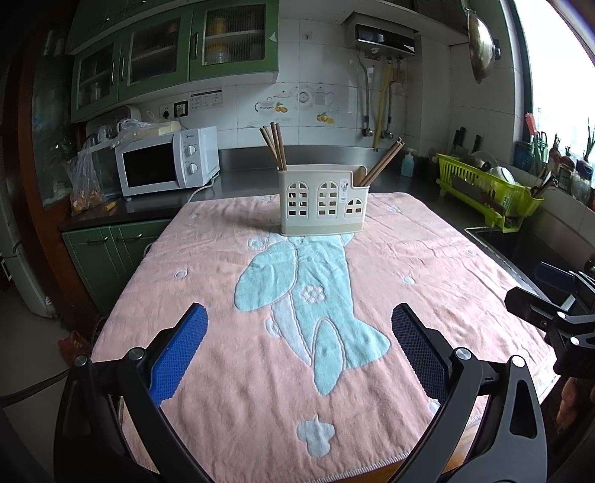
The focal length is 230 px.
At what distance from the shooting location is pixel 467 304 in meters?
0.298

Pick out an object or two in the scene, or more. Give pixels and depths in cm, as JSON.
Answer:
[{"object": "towel", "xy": [409, 260], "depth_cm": 41.8}, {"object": "utensil holder", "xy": [322, 200], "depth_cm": 46.9}]

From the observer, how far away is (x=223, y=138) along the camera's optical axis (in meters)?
1.108

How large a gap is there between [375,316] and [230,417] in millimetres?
231

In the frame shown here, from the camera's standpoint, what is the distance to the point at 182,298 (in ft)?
1.055

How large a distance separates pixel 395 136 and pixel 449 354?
1422 millimetres

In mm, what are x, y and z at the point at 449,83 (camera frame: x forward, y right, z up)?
(903, 889, 938)

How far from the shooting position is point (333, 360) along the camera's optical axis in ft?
0.802

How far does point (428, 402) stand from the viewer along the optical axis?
0.178 m

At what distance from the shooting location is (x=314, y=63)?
0.961 metres

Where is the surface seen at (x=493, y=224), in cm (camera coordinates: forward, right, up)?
(61.0, 70.0, 5.8)

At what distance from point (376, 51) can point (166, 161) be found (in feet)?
3.862

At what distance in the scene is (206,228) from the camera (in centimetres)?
53.0

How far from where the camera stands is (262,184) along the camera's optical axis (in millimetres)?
905

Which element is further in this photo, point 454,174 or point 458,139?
point 458,139

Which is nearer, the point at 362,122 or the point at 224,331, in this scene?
the point at 224,331

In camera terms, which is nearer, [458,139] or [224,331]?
[224,331]

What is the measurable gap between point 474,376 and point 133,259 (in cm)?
106.1
